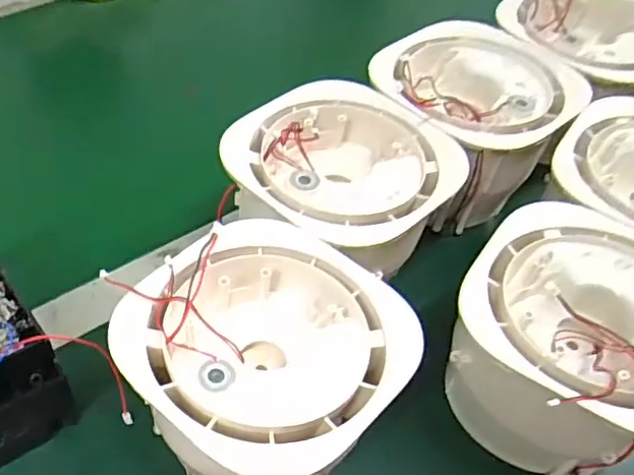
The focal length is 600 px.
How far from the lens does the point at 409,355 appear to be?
12.12 inches

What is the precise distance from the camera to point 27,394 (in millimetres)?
327

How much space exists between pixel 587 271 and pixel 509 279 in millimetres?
42

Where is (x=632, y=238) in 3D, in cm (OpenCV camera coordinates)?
(18.5, 0.6, 39.9)

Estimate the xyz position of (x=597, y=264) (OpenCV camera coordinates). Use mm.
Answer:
(162, 21, 385)

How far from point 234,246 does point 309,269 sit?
45 mm

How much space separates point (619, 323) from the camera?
0.358m

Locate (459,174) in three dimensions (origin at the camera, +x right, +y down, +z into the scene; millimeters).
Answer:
(88, -36, 419)

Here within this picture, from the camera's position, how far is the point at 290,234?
1.177ft

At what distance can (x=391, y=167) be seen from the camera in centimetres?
42.8

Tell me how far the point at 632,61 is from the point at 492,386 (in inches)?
13.74

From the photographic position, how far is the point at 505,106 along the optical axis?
0.486m

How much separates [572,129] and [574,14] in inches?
8.52

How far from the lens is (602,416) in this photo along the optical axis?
30.2cm

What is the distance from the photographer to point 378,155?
45.2 cm

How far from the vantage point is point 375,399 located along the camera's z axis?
0.946ft
